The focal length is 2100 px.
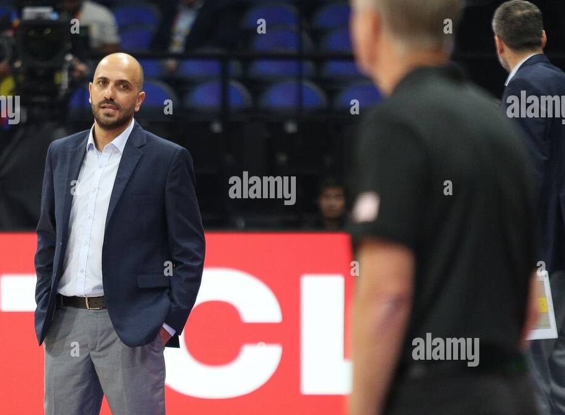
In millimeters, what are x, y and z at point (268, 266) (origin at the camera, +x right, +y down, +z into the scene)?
(-70, 300, 10725)

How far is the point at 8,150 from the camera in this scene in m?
11.8

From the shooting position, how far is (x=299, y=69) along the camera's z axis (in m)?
13.0

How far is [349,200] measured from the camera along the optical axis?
40.2 feet

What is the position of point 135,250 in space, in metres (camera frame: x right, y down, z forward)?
(-0.52, 0.15, 7.43)

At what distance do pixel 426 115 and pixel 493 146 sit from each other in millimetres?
122

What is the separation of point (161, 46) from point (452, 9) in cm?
1175

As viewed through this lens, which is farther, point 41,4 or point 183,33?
point 183,33

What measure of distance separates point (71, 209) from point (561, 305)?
2.11 metres

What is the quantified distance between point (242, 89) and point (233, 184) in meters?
2.74

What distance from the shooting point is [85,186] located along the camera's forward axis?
24.8ft

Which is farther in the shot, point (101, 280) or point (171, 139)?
point (171, 139)

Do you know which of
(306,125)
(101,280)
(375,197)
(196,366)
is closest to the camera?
(375,197)

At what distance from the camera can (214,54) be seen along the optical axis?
39.7 feet

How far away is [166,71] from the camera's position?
15.2m

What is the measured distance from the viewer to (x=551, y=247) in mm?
8322

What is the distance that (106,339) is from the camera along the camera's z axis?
731 centimetres

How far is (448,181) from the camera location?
330 centimetres

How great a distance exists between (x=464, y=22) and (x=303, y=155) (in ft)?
16.2

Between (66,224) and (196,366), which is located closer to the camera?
(66,224)

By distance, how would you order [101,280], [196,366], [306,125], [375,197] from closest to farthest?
[375,197]
[101,280]
[196,366]
[306,125]

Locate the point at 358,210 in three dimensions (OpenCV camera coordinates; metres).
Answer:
(0.12, 0.00, 3.38)

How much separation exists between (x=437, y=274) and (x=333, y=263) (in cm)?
739
